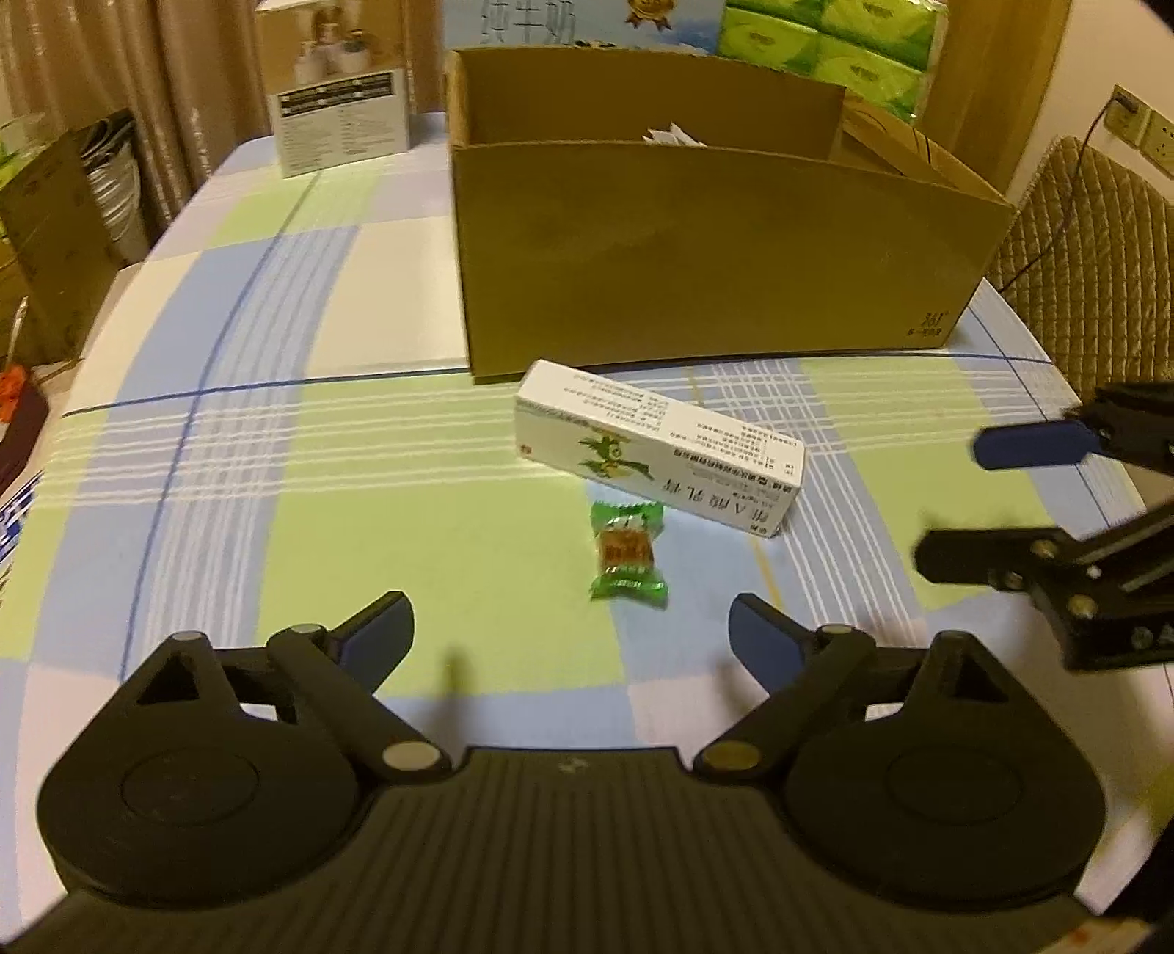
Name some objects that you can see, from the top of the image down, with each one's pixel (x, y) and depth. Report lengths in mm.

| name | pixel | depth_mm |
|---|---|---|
| green tissue pack | [748, 36] | 483 |
| brown cardboard box | [334, 73] | 365 |
| green tissue pack | [894, 86] | 415 |
| brown cardboard box | [613, 206] | 210 |
| white medicine box | [711, 464] | 217 |
| green wrapped candy | [624, 533] | 218 |

